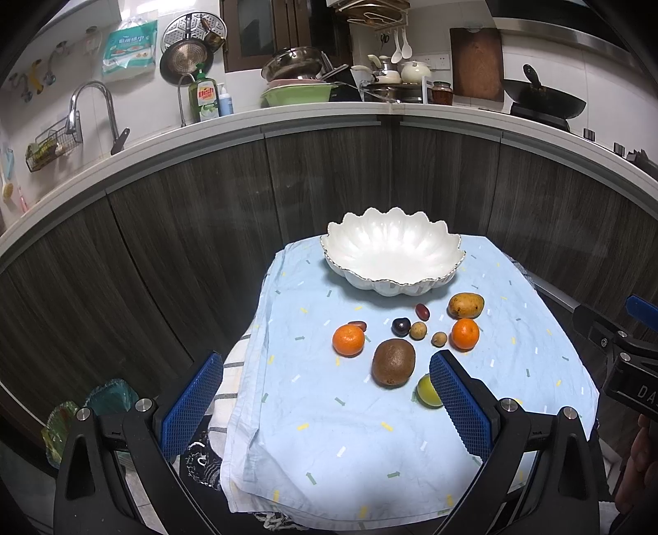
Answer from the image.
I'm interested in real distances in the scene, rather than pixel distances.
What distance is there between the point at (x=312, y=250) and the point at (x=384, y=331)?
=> ~11.0 in
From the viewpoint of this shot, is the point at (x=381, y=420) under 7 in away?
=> No
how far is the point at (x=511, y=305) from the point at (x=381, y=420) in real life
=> 13.1 in or so.
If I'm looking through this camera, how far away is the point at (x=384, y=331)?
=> It's 15.0 in away.
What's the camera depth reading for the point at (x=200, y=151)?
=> Somewhere near 18.0 in.
